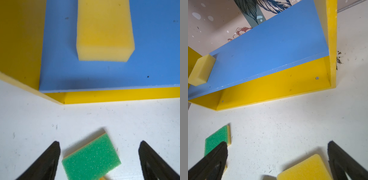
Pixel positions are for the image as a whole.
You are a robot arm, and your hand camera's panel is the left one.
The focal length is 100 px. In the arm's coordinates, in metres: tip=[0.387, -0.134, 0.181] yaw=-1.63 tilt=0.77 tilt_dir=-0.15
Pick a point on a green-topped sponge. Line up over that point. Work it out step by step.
Green-topped sponge: at (92, 157)
Going straight down, the gripper lands at: (91, 130)
Gap right in the picture ~ 0.001 m
Gap up in the picture ~ -0.051 m
Picture right, in the arm's axes = (cos(yaw), sin(yaw)) = (cos(-1.63), sin(-1.63)) = (-0.059, -0.998)
Picture up, in the arm's axes = (-sin(yaw), cos(yaw)) = (0.998, -0.059)
Move = gap right * picture right + gap up * picture up = 0.001 * (-0.059, -0.998) + (-0.051) * (0.998, -0.059) = (-0.051, 0.002) m
New position = tip + move = (0.387, -0.134) + (-0.051, 0.002) = (0.336, -0.132) m
Distance to move = sqrt((-0.051)**2 + 0.002**2) = 0.051 m
Lined up already (within 0.02 m)? 0.051 >= 0.02, so no
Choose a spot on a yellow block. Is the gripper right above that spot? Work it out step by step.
Yellow block: at (104, 30)
Going straight down, the gripper lands at: (91, 130)
Gap right in the picture ~ 0.008 m
Gap up in the picture ~ 0.121 m
Picture right, in the arm's axes = (cos(yaw), sin(yaw)) = (cos(-1.63), sin(-1.63)) = (-0.059, -0.998)
Picture up, in the arm's axes = (-sin(yaw), cos(yaw)) = (0.998, -0.059)
Move = gap right * picture right + gap up * picture up = 0.008 * (-0.059, -0.998) + 0.121 * (0.998, -0.059) = (0.120, -0.015) m
New position = tip + move = (0.387, -0.134) + (0.120, -0.015) = (0.507, -0.149) m
Distance to move = sqrt(0.120**2 + (-0.015)**2) = 0.121 m
Lined up (within 0.02 m)? 0.121 >= 0.02, so no
